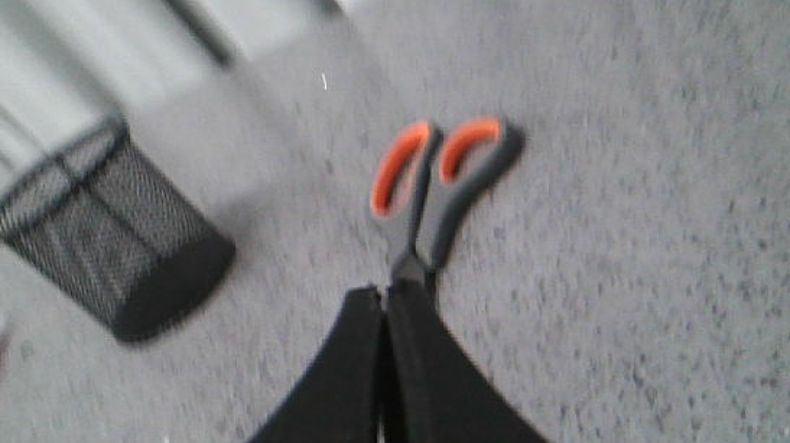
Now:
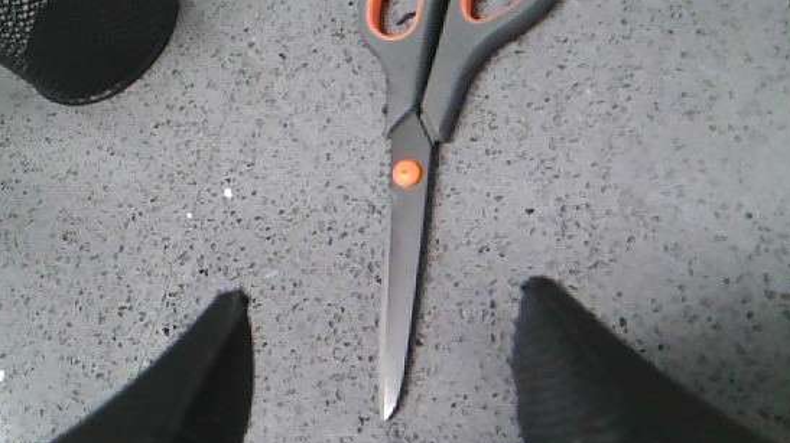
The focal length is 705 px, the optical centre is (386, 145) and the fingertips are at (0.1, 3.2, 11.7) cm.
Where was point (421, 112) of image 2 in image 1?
[417, 252]
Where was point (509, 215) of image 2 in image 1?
[497, 304]
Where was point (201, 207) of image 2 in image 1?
[241, 385]
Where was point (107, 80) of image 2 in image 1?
[173, 309]
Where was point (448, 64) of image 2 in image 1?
[433, 214]
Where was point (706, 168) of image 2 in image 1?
[651, 218]
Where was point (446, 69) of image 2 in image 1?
[432, 218]
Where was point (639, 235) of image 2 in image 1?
[606, 283]
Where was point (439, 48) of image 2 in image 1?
[426, 208]
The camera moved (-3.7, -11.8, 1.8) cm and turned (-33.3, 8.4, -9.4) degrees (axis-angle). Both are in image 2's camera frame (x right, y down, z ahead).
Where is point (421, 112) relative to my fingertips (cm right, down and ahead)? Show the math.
Match in image 1: (417, 252)
Lens distortion: small
With the camera's turn undone = (417, 252) rotated by (33.3, -8.4, 9.4) degrees = (326, -183)
Disparity in y = -183 - 112 = -295 px
Pixels from centre = -183 - 145 = -328 px
Depth = (focal length × move down - pixels from centre × move ahead) / disparity = (705 × (-11.8) - (-328) × 1.8) / (-295) = (-8319 - (-590.4)) / (-295) = -7728.6 / (-295) = 26.2 cm
Right of the camera = (x - centre x) × depth / focal length = (421 - 386) × 26.2 / 705 = 1.3 cm
Down from the camera = (y - centre y) × depth / focal length = (112 - 145) × 26.2 / 705 = -1.2 cm
From the fingertips = (right, down, depth) - fingertips = (1.3, -1.2, 26.2) - (0.1, 3.2, 11.7) = (1.2, -4.4, 14.5) cm
Is that point where the fingertips would close? no
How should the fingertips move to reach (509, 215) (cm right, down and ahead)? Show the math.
Match in image 1: (497, 304)
Lens distortion: small
With the camera's turn undone = (497, 304) rotated by (33.3, -8.4, 9.4) degrees = (399, -110)
Disparity in y = -110 - 215 = -325 px
Pixels from centre = -110 - 145 = -255 px
Depth = (focal length × move down - pixels from centre × move ahead) / disparity = (705 × (-11.8) - (-255) × 1.8) / (-325) = (-8319 - (-459)) / (-325) = -7860 / (-325) = 24.2 cm
Right of the camera = (x - centre x) × depth / focal length = (509 - 386) × 24.2 / 705 = 4.2 cm
Down from the camera = (y - centre y) × depth / focal length = (215 - 145) × 24.2 / 705 = 2.4 cm
From the fingertips = (right, down, depth) - fingertips = (4.2, 2.4, 24.2) - (0.1, 3.2, 11.7) = (4.1, -0.8, 12.5) cm
Is that point where the fingertips would close? no
